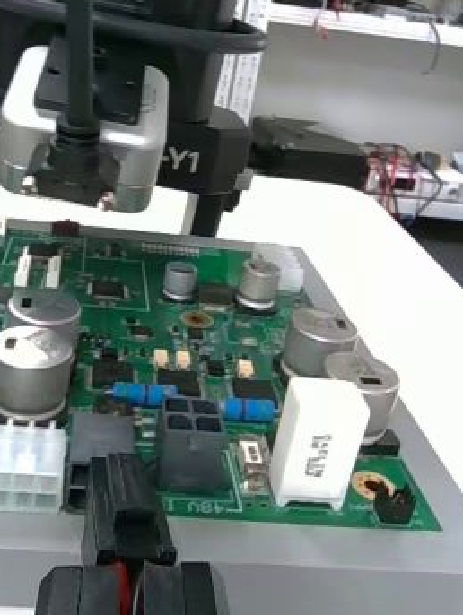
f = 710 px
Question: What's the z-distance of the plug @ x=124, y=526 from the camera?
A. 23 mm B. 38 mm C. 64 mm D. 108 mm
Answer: D

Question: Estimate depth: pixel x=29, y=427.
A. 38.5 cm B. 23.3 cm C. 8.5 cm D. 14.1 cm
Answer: D

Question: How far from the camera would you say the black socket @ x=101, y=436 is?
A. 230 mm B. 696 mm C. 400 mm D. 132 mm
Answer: D

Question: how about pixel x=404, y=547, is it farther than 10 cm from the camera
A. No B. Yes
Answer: B

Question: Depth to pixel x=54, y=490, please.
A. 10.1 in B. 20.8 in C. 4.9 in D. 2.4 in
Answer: C

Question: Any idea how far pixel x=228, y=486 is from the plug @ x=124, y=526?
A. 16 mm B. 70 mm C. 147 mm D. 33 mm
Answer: D

